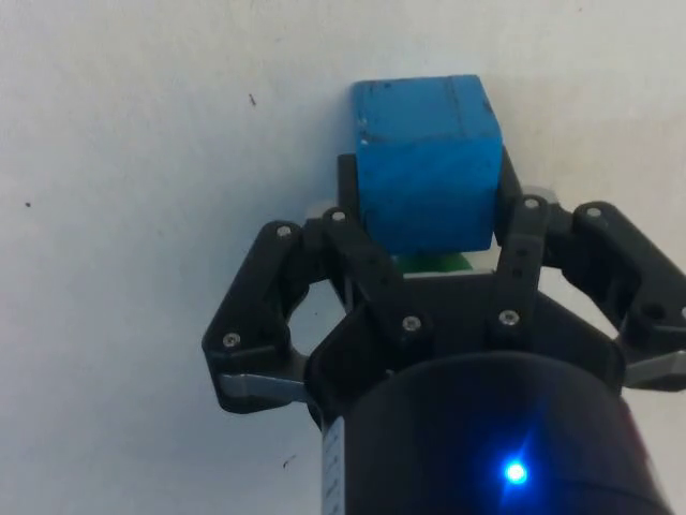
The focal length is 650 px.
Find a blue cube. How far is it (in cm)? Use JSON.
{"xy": [427, 133], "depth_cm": 21.6}
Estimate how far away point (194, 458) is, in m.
0.413
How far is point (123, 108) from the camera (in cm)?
25.9
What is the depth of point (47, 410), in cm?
37.8
